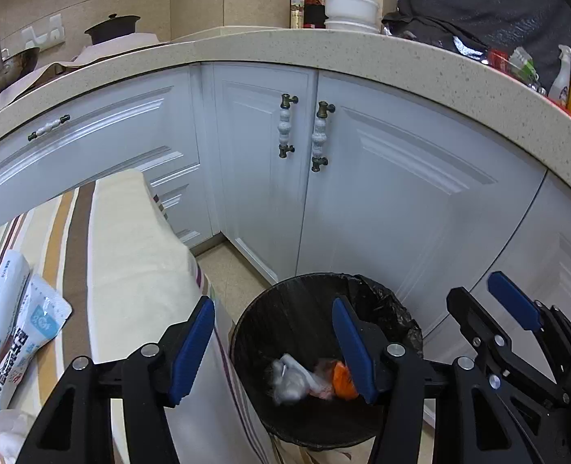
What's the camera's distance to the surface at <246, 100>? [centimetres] 47.6
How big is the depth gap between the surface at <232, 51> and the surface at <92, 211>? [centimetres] 16.9
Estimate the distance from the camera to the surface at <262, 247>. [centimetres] 73.5
